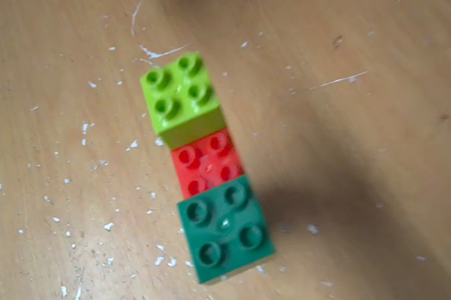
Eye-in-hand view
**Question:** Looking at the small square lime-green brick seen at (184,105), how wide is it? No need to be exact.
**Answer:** 31 mm

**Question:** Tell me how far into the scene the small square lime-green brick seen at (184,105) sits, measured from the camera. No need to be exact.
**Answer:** 152 mm

